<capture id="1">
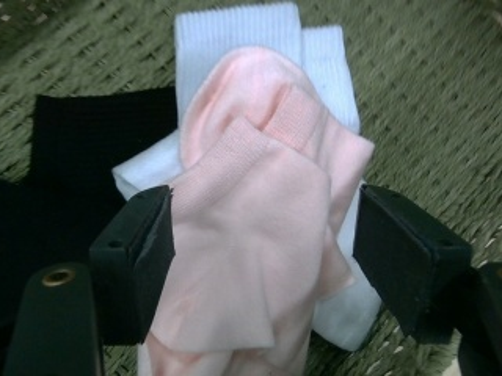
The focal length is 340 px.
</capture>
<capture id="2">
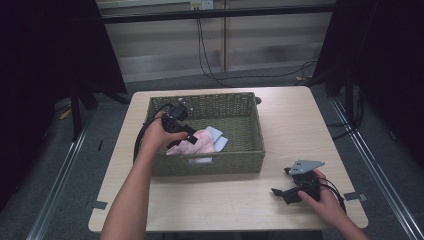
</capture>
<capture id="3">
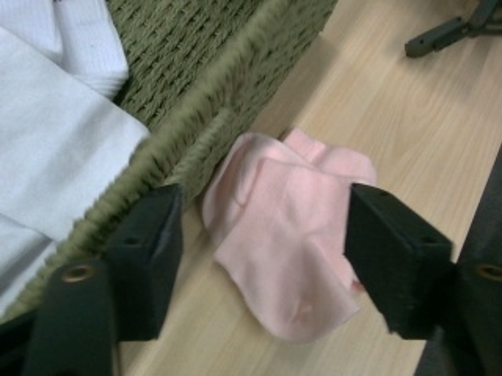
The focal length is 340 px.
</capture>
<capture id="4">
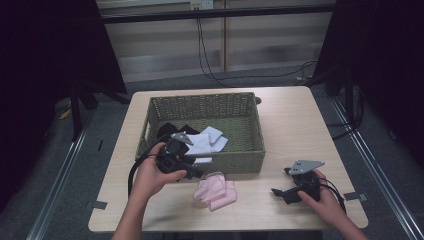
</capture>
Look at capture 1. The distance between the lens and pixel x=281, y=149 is 14.6 cm.
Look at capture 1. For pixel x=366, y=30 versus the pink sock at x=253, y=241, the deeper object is pixel x=366, y=30.
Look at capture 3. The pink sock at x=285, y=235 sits 18.6 cm from the camera.
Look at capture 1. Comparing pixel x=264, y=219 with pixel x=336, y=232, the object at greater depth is pixel x=336, y=232.
